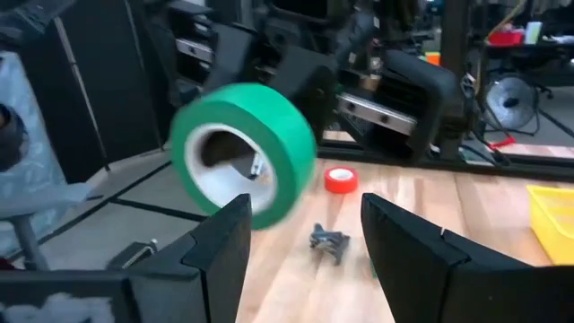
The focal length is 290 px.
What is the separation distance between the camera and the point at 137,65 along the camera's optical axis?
272.2 centimetres

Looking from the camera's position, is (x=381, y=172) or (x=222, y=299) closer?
(x=222, y=299)

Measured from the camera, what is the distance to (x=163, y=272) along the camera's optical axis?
0.056 metres

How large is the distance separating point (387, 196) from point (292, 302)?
269 mm

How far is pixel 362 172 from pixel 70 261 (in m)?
1.810

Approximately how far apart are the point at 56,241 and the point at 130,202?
0.499 meters

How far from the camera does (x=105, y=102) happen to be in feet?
8.525

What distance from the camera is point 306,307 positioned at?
31.8 cm

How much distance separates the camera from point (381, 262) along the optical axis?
0.318 ft

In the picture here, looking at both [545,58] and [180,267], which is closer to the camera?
[180,267]

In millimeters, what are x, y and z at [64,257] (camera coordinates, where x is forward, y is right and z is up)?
(1667, -1271, -565)

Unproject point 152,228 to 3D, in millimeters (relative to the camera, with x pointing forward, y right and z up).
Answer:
(1874, -854, -440)

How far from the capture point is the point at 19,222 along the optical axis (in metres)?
0.726

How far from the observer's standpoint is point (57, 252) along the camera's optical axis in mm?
1712

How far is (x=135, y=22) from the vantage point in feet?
8.584

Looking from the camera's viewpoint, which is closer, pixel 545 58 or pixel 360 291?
pixel 360 291

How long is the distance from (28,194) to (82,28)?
2.174 meters

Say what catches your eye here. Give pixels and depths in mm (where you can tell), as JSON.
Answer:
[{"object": "small grey staple remover", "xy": [329, 241], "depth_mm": 394}, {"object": "green roll", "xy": [242, 153]}]
